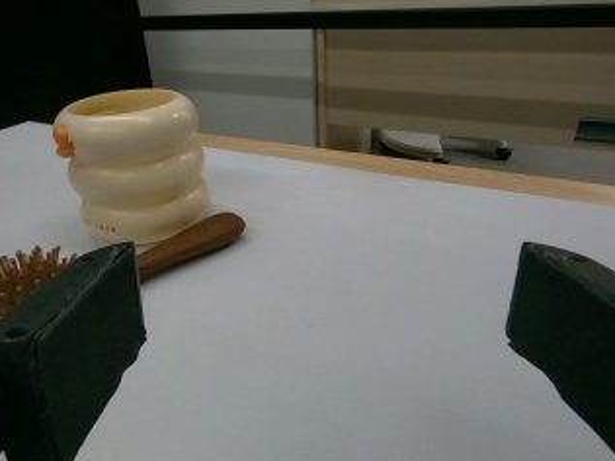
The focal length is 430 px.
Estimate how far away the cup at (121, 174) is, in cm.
30.9
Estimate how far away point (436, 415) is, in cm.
18.9
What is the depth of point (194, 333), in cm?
24.2
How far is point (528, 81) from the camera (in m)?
1.184
